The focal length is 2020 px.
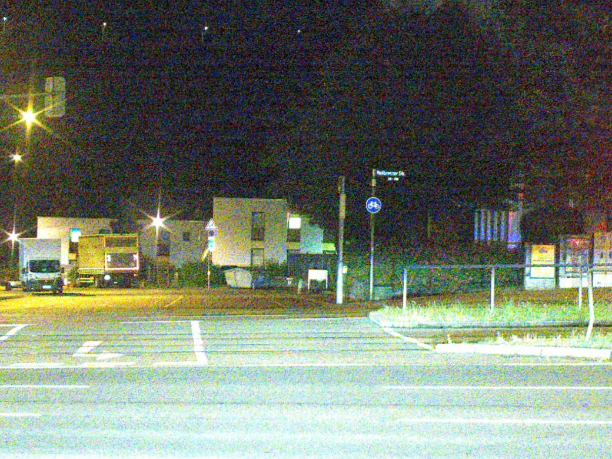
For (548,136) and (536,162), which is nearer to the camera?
(548,136)

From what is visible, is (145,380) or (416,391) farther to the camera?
(145,380)

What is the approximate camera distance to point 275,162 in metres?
79.3

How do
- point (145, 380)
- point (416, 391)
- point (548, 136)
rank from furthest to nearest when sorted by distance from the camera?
1. point (548, 136)
2. point (145, 380)
3. point (416, 391)

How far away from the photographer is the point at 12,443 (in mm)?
15064

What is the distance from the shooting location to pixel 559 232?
61361 millimetres

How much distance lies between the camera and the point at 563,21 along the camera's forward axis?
174 feet

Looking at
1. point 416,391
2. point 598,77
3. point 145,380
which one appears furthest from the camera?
point 598,77

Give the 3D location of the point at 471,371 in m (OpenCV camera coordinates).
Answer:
(1.86, 1.58, 22.63)

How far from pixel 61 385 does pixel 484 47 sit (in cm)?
4020

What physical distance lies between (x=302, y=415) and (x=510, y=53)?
43511 millimetres

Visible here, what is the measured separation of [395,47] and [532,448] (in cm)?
4424

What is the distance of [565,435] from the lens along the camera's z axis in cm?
1636

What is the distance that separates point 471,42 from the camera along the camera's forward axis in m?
59.2

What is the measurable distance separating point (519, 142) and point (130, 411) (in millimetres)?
39057

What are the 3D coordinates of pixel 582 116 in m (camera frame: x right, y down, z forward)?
(7.04, -2.86, 51.26)

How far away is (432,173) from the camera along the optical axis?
58.1 m

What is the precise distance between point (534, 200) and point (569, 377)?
42.2m

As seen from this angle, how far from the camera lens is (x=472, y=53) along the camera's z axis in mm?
59274

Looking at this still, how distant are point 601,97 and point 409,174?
6495mm

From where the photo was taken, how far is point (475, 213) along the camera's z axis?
71.3 m

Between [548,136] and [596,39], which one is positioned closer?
[596,39]

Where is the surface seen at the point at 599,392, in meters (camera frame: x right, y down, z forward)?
(2.92, 1.61, 20.03)
